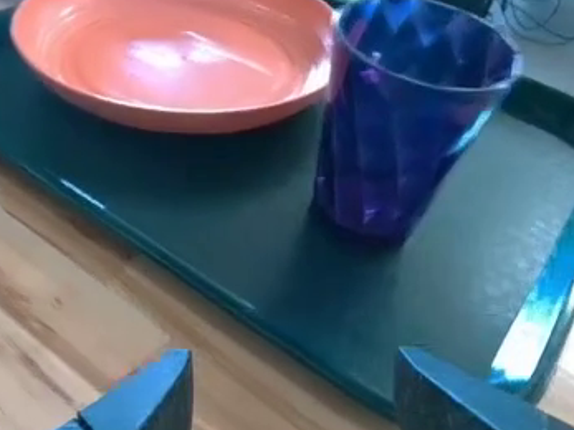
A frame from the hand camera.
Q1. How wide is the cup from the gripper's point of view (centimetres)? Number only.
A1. 8

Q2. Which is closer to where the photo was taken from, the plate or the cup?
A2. cup

